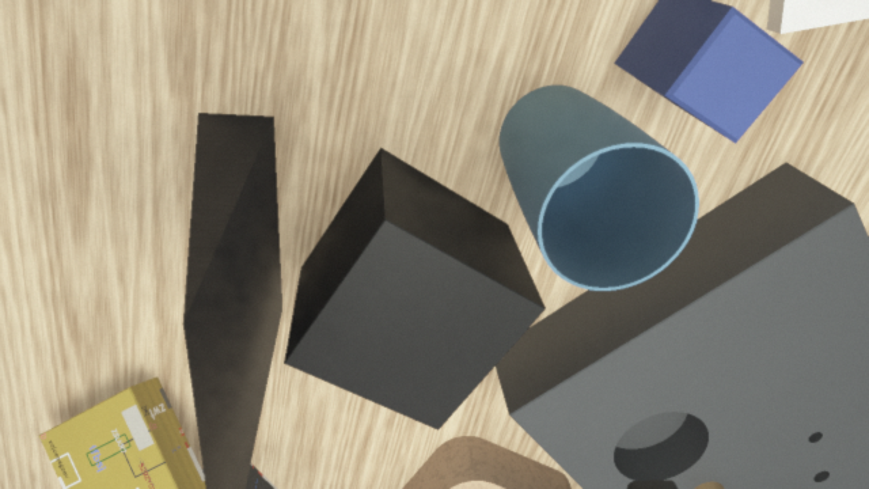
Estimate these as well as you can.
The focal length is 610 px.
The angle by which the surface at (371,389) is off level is 0°.
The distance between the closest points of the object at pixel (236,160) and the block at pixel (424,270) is 0.8 cm.
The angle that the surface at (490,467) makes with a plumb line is 0°.
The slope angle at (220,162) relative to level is 90°.
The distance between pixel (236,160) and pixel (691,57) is 13.4 cm.
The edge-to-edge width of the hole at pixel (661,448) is 4.1 cm.
